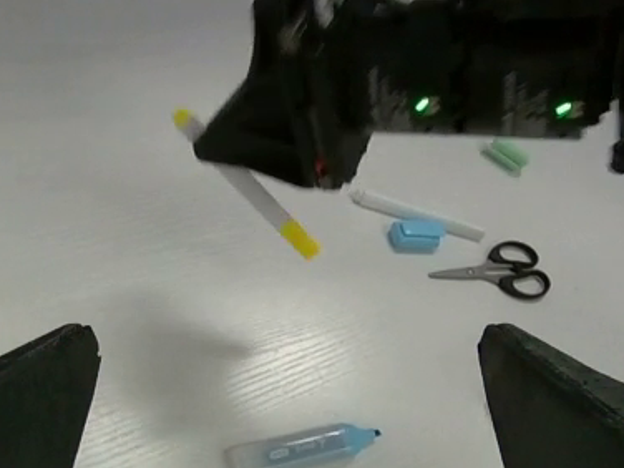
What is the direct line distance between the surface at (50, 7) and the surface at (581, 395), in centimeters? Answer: Around 59.0cm.
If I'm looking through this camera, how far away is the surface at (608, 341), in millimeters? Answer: Around 563mm.
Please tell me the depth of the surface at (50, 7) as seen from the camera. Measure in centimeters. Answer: It's 57.3cm away.
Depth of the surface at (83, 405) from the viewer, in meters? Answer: I'd say 0.141m.
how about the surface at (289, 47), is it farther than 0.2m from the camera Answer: yep
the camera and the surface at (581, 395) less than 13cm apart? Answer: yep
